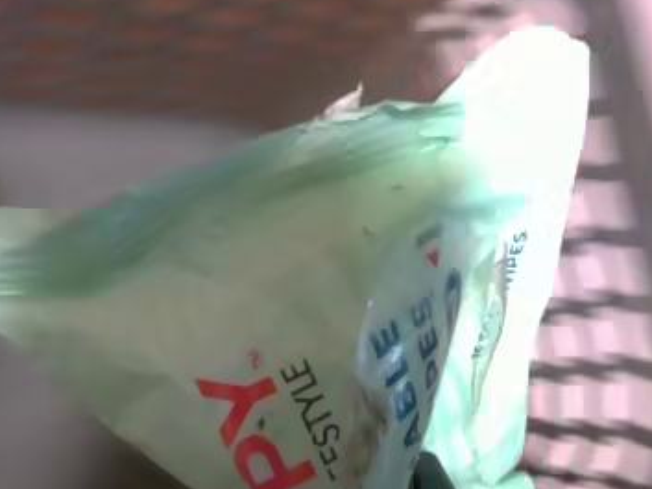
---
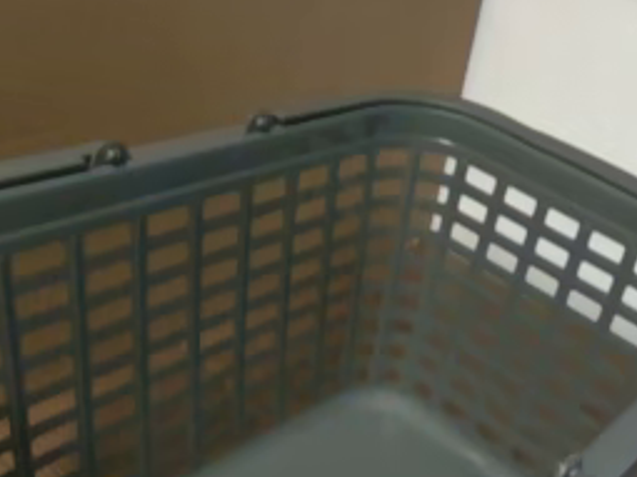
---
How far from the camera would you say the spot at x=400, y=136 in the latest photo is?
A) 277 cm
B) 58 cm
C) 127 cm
B)

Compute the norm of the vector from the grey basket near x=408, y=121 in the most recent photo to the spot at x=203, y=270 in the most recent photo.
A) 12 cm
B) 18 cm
B)

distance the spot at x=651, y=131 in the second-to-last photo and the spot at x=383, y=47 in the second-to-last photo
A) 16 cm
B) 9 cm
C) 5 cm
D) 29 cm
A)

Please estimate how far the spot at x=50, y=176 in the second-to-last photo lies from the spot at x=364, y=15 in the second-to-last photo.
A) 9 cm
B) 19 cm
B)

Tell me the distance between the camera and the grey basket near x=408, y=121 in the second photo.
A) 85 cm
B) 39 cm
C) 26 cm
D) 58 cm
D)

